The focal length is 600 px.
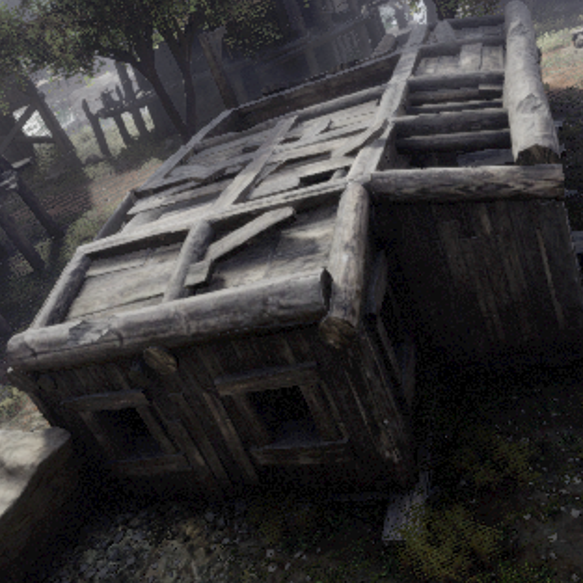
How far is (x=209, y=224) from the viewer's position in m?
8.54

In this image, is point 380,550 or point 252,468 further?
point 252,468

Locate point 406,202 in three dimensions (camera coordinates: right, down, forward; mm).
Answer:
(1504, -1109, 7793)

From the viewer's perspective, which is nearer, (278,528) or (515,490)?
(515,490)

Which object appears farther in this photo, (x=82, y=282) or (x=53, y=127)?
(x=53, y=127)

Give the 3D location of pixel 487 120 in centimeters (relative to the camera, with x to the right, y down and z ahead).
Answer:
(294, -250, 912)

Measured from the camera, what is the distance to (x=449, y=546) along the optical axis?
6.28m

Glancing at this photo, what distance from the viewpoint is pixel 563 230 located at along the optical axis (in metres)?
7.44

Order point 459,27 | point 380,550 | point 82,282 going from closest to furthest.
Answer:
point 380,550 < point 82,282 < point 459,27

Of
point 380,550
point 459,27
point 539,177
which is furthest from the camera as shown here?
point 459,27

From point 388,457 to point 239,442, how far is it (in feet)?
6.24

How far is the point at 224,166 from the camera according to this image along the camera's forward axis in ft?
35.5

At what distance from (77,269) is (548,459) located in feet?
23.4

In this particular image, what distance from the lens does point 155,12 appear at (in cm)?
2201

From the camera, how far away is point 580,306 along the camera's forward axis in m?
7.87

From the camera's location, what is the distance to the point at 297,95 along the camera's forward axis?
1443cm

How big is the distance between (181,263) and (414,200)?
3.12m

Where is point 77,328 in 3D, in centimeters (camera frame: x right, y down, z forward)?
(-264, 50, 753)

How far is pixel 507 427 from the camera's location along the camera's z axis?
7726mm

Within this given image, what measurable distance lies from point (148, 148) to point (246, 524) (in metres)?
24.8

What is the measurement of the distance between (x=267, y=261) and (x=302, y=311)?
1566mm

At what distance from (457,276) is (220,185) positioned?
4.35 meters

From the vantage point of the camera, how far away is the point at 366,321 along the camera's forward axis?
6817 millimetres
